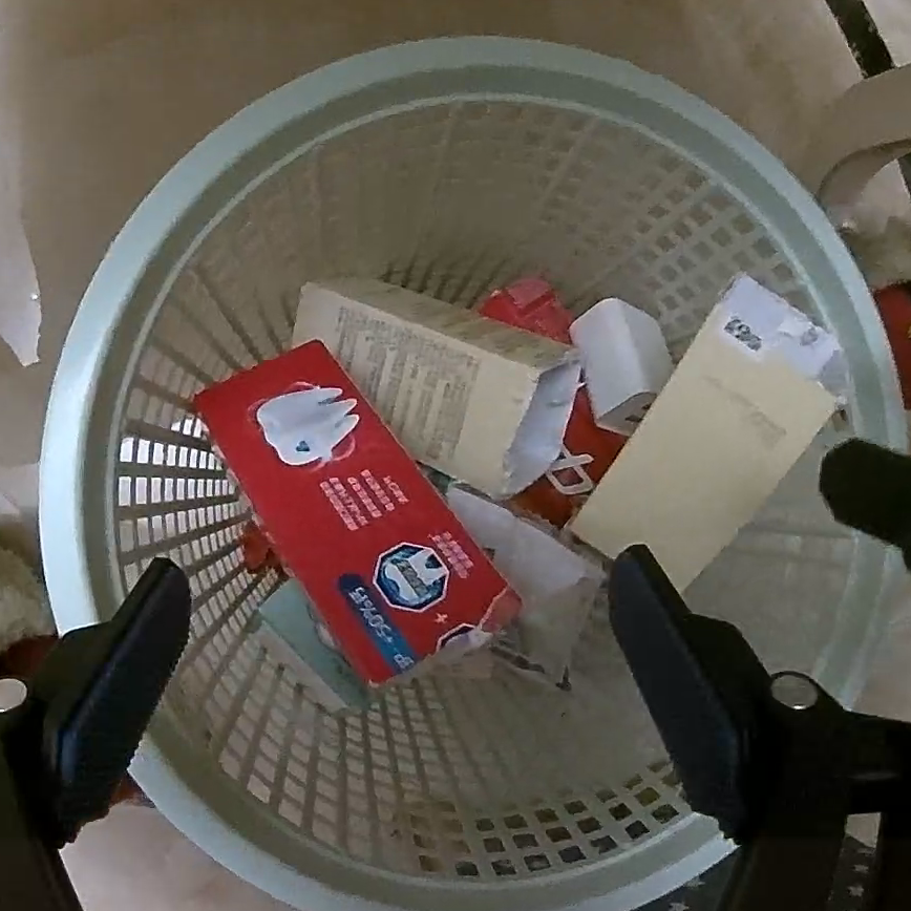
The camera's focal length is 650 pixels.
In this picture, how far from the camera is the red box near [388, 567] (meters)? The depth is 0.166 m.
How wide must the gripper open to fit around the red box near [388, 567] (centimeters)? Somewhere near 4.7 cm.
